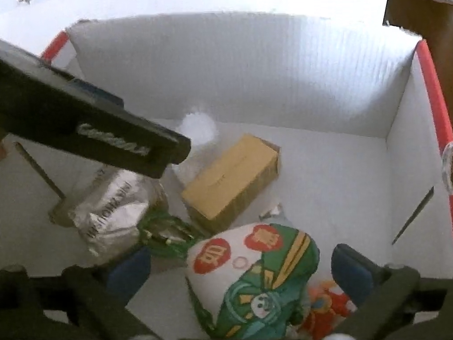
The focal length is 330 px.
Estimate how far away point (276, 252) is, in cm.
15.8
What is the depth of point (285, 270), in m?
0.152
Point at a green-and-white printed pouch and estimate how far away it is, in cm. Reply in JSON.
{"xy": [259, 282], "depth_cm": 14.6}
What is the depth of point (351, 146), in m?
0.271
